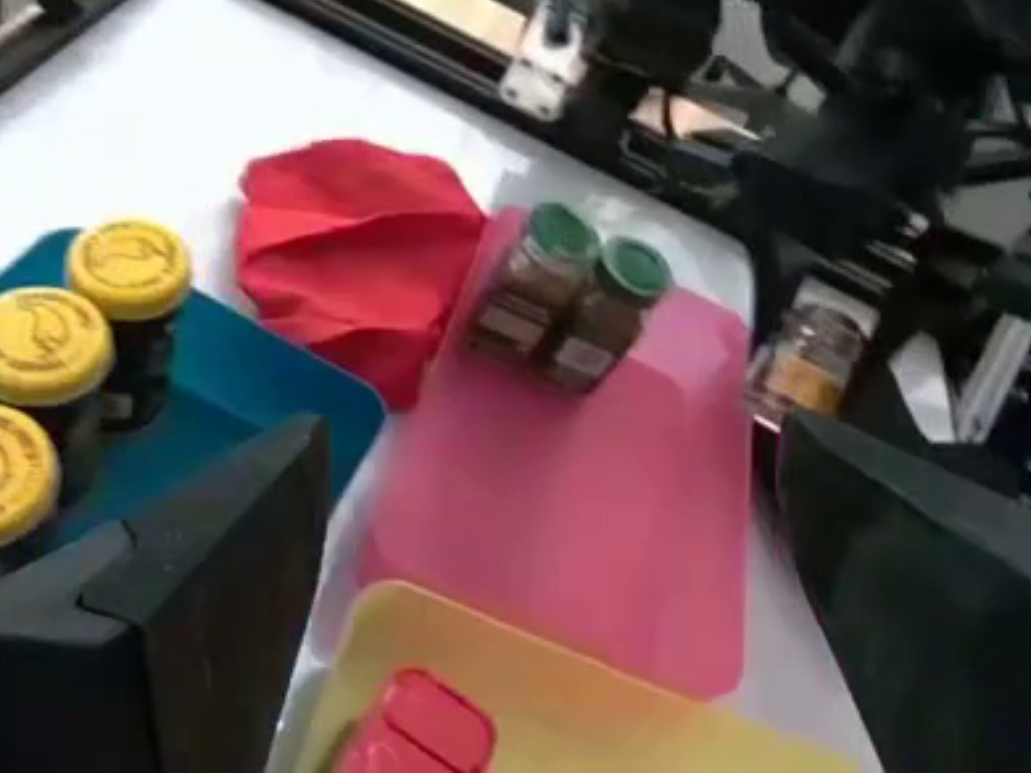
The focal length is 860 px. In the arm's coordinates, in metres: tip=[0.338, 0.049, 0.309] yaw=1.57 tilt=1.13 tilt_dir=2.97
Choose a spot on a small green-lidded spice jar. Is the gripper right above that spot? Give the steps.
Small green-lidded spice jar: pixel (541, 273)
Where the gripper would land: below the picture
Error right in the picture ≈ 0.100 m
Error up in the picture ≈ 0.279 m
Picture right, in the arm's axes = (cos(yaw), sin(yaw)) = (cos(1.57), sin(1.57)) = (0.001, 1.000)
Picture up, in the arm's axes = (-sin(yaw), cos(yaw)) = (-1.000, 0.001)
Move = error right · picture right + error up · picture up = 0.100 · (0.001, 1.000) + 0.279 · (-1.000, 0.001) = (-0.279, 0.100) m
Target = tip + move = (0.338, 0.049) + (-0.279, 0.100) = (0.059, 0.149) m
Length of the move = √((-0.279)² + 0.100²) = 0.296 m
Lined up (within 0.02 m)? 0.296 ≥ 0.02, so no
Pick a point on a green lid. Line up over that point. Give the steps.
Green lid: pixel (634, 267)
Where the gripper would land: below the picture
Error right in the picture ≈ 0.149 m
Error up in the picture ≈ 0.284 m
Picture right, in the arm's axes = (cos(yaw), sin(yaw)) = (cos(1.57), sin(1.57)) = (0.001, 1.000)
Picture up, in the arm's axes = (-sin(yaw), cos(yaw)) = (-1.000, 0.001)
Move = error right · picture right + error up · picture up = 0.149 · (0.001, 1.000) + 0.284 · (-1.000, 0.001) = (-0.284, 0.149) m
Target = tip + move = (0.338, 0.049) + (-0.284, 0.149) = (0.054, 0.198) m
Length of the move = √((-0.284)² + 0.149²) = 0.321 m
Lined up before the move (within 0.02 m)? 0.321 ≥ 0.02, so no
